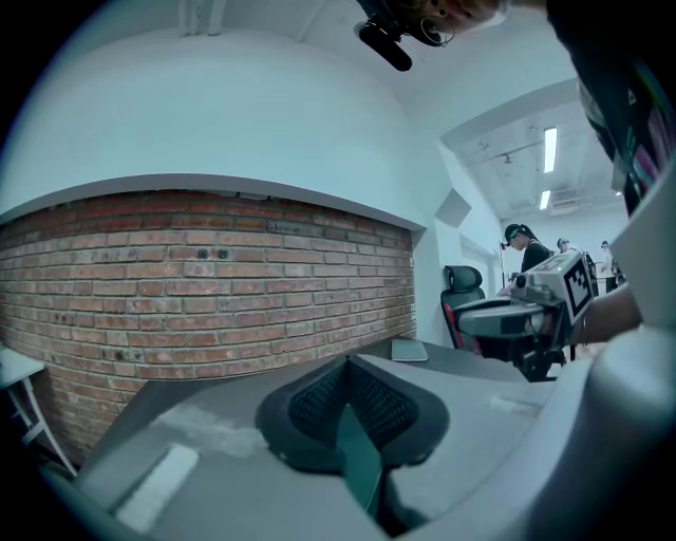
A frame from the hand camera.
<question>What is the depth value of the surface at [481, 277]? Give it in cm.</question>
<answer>88.3 cm</answer>
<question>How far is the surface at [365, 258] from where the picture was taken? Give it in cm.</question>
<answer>80.8 cm</answer>
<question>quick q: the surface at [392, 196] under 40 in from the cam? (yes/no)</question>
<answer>yes</answer>
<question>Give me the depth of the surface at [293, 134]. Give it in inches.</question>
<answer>19.3 in</answer>
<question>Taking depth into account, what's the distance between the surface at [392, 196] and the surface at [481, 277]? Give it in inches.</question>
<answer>32.3 in</answer>
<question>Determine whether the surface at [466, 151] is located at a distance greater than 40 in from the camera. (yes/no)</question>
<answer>yes</answer>
